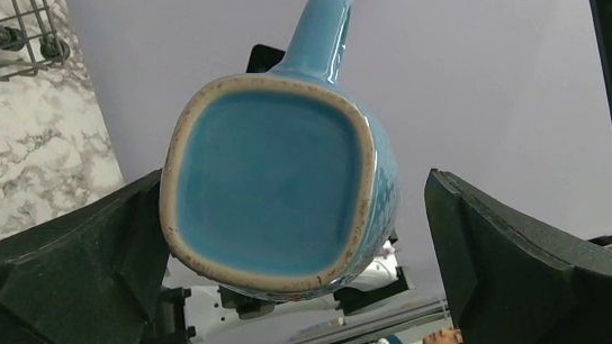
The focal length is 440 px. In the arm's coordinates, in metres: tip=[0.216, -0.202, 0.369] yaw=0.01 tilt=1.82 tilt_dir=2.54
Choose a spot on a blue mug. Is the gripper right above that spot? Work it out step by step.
Blue mug: pixel (279, 182)
Where the gripper would land: left of the image
Gap right in the image ~ -0.001 m
Gap up in the image ~ -0.045 m
Image right, in the arm's axes = (cos(yaw), sin(yaw)) = (cos(0.01), sin(0.01)) = (1.000, 0.010)
Image up, in the arm's axes = (-sin(yaw), cos(yaw)) = (-0.010, 1.000)
Move = gap right * image right + gap up * image up = -0.001 * (1.000, 0.010) + (-0.045) * (-0.010, 1.000) = (-0.001, -0.045) m
New position = tip + move = (0.216, -0.202) + (-0.001, -0.045) = (0.215, -0.247) m
Distance to move = sqrt((-0.001)**2 + (-0.045)**2) = 0.045 m
Lined up (within 0.02 m)? 0.045 >= 0.02, so no
